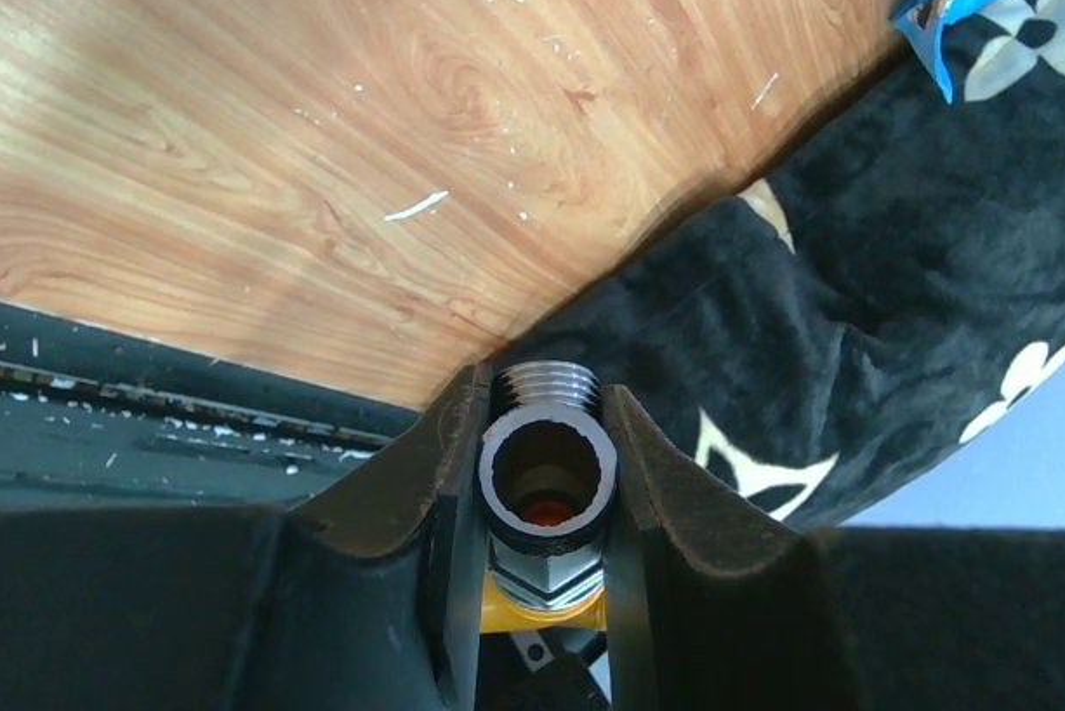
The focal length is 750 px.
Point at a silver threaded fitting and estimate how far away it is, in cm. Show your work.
Position in the image: (551, 381)
Opposite edges: (504, 380), (597, 386)
Size in pixels = √((597 - 504)² + (386 - 380)²) = 93 px
Real size ≈ 1.7 cm
Distance from the camera = focal length × real size / size in pixels = 750 × 1.7 / 93 = 13.7 cm
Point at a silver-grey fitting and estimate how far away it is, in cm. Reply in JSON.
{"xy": [546, 456], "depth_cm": 12.7}
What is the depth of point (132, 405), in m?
0.337
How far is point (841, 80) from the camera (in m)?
0.530
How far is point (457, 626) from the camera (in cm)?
9.4
